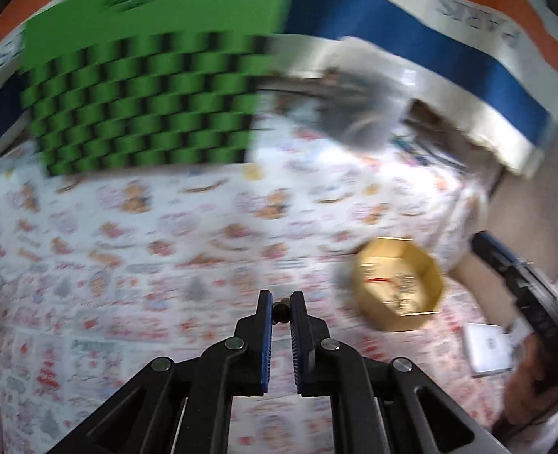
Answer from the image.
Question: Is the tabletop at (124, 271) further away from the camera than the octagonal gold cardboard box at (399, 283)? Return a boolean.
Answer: False

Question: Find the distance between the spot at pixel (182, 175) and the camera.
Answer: 18.3 centimeters.

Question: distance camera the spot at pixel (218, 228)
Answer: 23.6 centimeters.

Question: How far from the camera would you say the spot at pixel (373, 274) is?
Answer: 29.5 centimeters.

